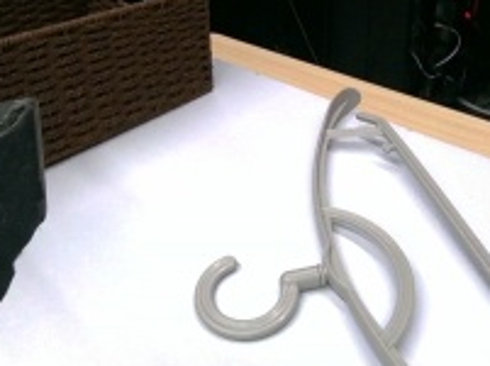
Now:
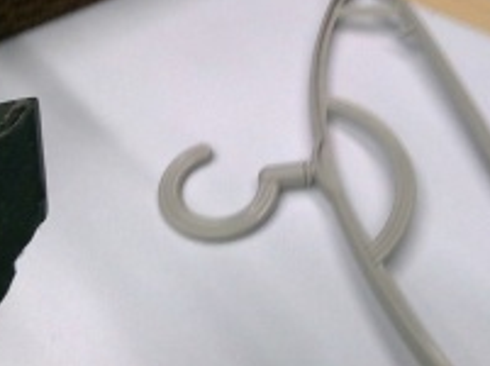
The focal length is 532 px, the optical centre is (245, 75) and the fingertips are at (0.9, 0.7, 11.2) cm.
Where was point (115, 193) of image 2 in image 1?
[155, 304]
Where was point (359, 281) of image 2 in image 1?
[376, 365]
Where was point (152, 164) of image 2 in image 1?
[183, 278]
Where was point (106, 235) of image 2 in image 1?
[151, 341]
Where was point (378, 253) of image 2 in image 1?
[389, 339]
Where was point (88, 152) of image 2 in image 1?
[125, 269]
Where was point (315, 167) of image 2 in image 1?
[327, 269]
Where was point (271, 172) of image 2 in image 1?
[291, 275]
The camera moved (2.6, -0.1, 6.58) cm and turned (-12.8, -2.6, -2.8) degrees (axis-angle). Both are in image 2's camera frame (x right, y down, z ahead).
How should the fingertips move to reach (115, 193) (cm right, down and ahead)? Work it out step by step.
Same point in image 1: (155, 304)
Lens distortion: small
Without the rotation = (155, 304) rotated by (12.8, 2.6, 2.8) degrees = (177, 169)
Shift in x = 177 - 115 = 62 px
Pixels from centre = 177 - 245 = -68 px
Depth = (focal length * move right - pixels from centre * move ahead) / shift = (532 * 2.6 - (-68) * 6.58) / 62 = (1383.2 - (-447.44)) / 62 = 1830.64 / 62 = 29.5 cm
Right of the camera = (x - centre x) * depth / focal length = (115 - 245) * 29.5 / 532 = -7.2 cm
Down from the camera = (y - centre y) * depth / focal length = (193 - 75) * 29.5 / 532 = 6.5 cm
From the fingertips = (right, down, depth) - fingertips = (-7.2, 6.5, 29.5) - (0.9, 0.7, 11.2) = (-8.1, 5.8, 18.3) cm
Between the fingers? no
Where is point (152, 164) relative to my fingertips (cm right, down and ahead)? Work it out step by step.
Same point in image 1: (183, 278)
Lens distortion: small
Without the rotation = (183, 278) rotated by (12.8, 2.6, 2.8) degrees = (204, 148)
Shift in x = 204 - 152 = 52 px
Pixels from centre = 204 - 245 = -41 px
Depth = (focal length * move right - pixels from centre * move ahead) / shift = (532 * 2.6 - (-41) * 6.58) / 52 = (1383.2 - (-269.78)) / 52 = 1652.98 / 52 = 31.8 cm
Right of the camera = (x - centre x) * depth / focal length = (152 - 245) * 31.8 / 532 = -5.6 cm
Down from the camera = (y - centre y) * depth / focal length = (164 - 75) * 31.8 / 532 = 5.3 cm
From the fingertips = (right, down, depth) - fingertips = (-5.6, 5.3, 31.8) - (0.9, 0.7, 11.2) = (-6.5, 4.6, 20.6) cm
Between the fingers? no
